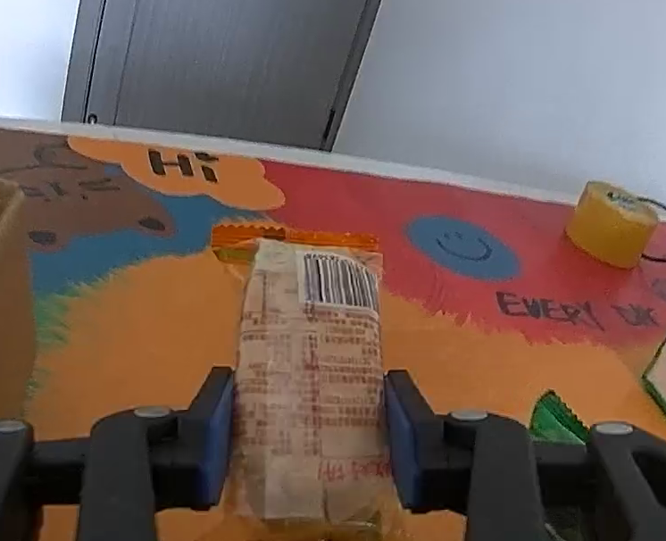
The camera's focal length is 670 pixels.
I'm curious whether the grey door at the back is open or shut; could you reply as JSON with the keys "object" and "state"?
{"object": "grey door", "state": "shut"}

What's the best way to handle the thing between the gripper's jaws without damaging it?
Grip its sides gently; avoid crushing it.

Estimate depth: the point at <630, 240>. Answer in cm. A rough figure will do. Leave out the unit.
55

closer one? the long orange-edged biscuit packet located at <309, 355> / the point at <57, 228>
long orange-edged biscuit packet located at <309, 355>

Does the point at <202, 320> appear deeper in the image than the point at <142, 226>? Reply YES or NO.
NO

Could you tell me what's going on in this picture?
A gripper holds a wrapped packet with a barcode over a brightly painted surface, with a grey door and a pale wall behind.

